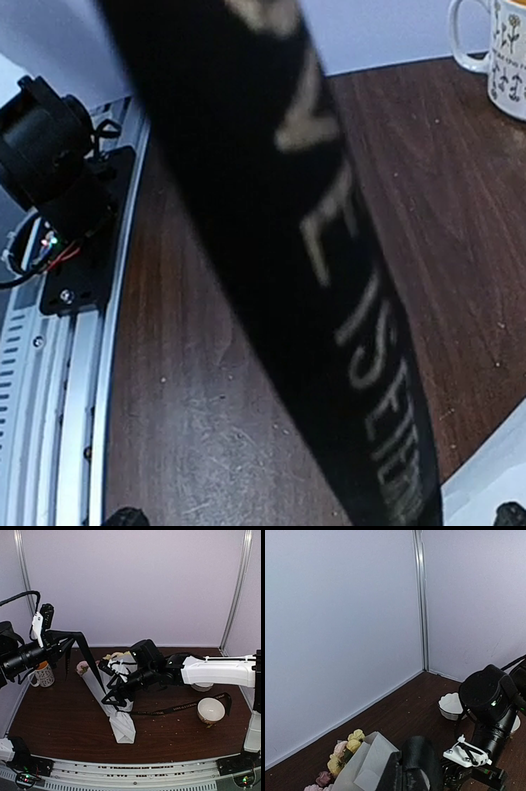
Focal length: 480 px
Point <92, 99> has a depth from the camera of 58.4 centimetres.
Of point <67, 437> and point <88, 38>, the one with the larger depth is point <88, 38>.
The camera is separated from point <232, 490> by 27.3 centimetres.
Point <342, 27> lies at roughly 50.7 centimetres from the camera.
From the lens, point <317, 488> is about 26.0 centimetres away.
Point <342, 27> and point <450, 62> are 13.1 centimetres apart.
